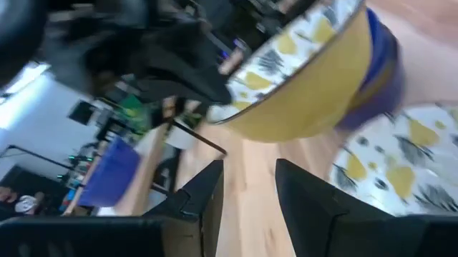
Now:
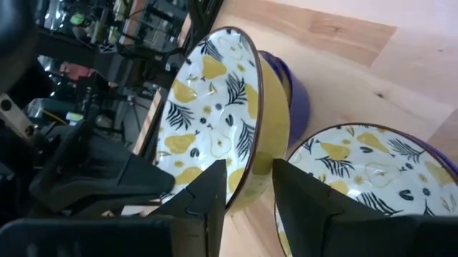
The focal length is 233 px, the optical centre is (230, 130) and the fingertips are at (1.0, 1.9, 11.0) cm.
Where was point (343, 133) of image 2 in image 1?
[442, 114]
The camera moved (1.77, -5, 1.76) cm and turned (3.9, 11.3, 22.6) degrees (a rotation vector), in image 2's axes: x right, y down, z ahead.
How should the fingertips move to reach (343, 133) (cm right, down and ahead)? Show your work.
In image 1: (442, 114)
Lens distortion: small
Without the rotation = (442, 114) rotated by (-3.9, -11.3, -22.6) degrees = (354, 70)
Shift in y = 70 - 133 = -63 px
Pixels from centre = 70 - 130 = -60 px
Depth = (focal length * move down - pixels from centre * move ahead) / shift = (233 * (-5) - (-60) * 1.76) / (-63) = (-1165 - (-105.6)) / (-63) = -1059.4 / (-63) = 16.8 cm
Right of the camera = (x - centre x) * depth / focal length = (343 - 230) * 16.8 / 233 = 8.1 cm
Down from the camera = (y - centre y) * depth / focal length = (133 - 130) * 16.8 / 233 = 0.2 cm
From the fingertips = (right, down, depth) - fingertips = (8.1, 0.2, 16.8) - (1.0, 1.9, 11.0) = (7.1, -1.7, 5.8) cm
Would closing now pinch that exact spot? no
